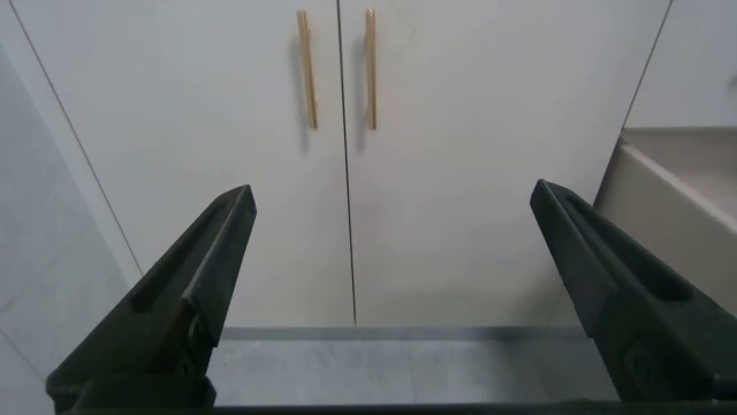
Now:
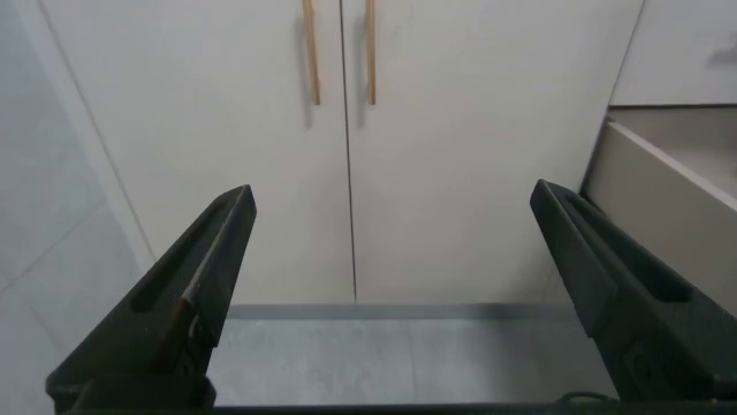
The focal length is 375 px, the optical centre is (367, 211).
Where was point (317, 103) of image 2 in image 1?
[313, 126]
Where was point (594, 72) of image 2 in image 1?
[607, 93]
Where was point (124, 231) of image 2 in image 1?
[114, 254]
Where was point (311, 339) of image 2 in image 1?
[309, 361]
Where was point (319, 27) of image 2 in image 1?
[316, 47]
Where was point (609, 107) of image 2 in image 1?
[624, 127]
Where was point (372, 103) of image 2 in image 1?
[373, 127]
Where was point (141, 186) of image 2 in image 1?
[130, 209]
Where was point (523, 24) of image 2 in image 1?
[532, 45]
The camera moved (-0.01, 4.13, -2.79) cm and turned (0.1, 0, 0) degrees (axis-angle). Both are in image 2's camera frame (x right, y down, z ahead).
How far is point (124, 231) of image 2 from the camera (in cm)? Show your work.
Same point in image 1: (114, 254)
Lens distortion: small
Corrected for the turn = (114, 254) rotated by (-0.1, 0, 0) degrees = (114, 255)
Disparity in y = 255 - 231 = 24 px
Pixels from centre = 255 - 211 = 44 px
Depth = (focal length * move down - pixels from centre * move ahead) / disparity = (375 * 4.13 - 44 * (-2.79)) / 24 = (1548.75 - (-122.76)) / 24 = 1671.51 / 24 = 69.6 cm
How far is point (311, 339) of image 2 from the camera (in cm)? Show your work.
Same point in image 1: (309, 361)
Lens distortion: small
Corrected for the turn = (309, 361) rotated by (-0.1, 0, 0) degrees = (309, 362)
Disparity in y = 362 - 339 = 23 px
Pixels from centre = 362 - 211 = 151 px
Depth = (focal length * move down - pixels from centre * move ahead) / disparity = (375 * 4.13 - 151 * (-2.79)) / 23 = (1548.75 - (-421.29)) / 23 = 1970.04 / 23 = 85.7 cm
